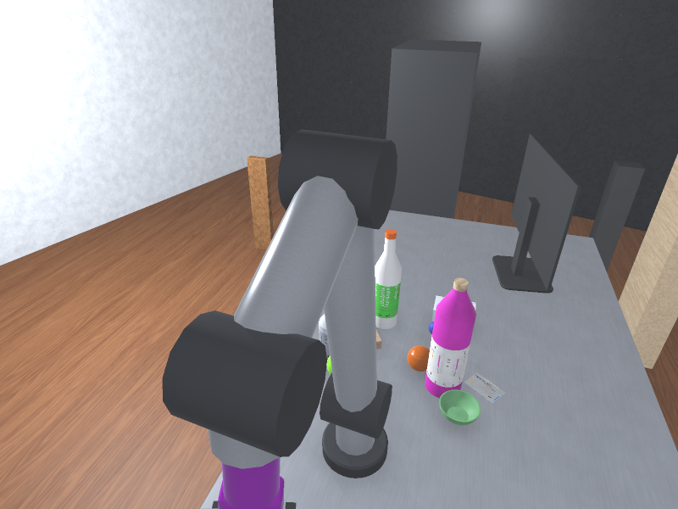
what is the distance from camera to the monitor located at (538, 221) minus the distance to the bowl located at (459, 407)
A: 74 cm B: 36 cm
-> B: 36 cm
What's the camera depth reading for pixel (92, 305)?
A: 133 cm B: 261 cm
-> B: 261 cm
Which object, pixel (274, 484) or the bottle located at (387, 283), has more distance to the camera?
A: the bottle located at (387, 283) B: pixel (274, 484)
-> A: the bottle located at (387, 283)
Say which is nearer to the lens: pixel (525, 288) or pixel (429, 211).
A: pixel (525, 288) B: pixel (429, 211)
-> A: pixel (525, 288)
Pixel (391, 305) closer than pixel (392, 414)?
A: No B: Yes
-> A: No
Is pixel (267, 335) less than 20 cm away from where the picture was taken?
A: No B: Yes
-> A: No
